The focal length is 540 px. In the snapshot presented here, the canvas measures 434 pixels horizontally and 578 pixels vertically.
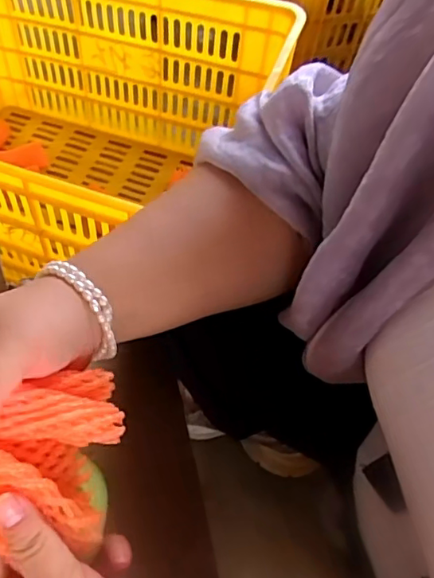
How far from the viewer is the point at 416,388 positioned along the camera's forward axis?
0.28 meters

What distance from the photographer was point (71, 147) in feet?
3.45

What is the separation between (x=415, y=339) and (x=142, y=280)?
14.4 centimetres

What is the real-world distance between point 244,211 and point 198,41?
65.6 cm

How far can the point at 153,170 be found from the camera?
1043 mm

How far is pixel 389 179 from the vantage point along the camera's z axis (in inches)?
10.66

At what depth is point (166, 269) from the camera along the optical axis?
1.053ft

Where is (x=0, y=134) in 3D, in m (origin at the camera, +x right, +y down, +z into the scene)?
(-0.446, -0.312, 1.040)

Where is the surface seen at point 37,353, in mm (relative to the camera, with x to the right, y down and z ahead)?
(-88, 32, 248)

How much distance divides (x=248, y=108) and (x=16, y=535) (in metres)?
0.31

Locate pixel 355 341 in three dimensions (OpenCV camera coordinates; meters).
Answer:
(0.071, 0.030, 0.312)

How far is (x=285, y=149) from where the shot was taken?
34.9 cm

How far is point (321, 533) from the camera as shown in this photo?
743 mm

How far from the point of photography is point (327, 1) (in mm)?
1078

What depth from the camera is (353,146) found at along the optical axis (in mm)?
309
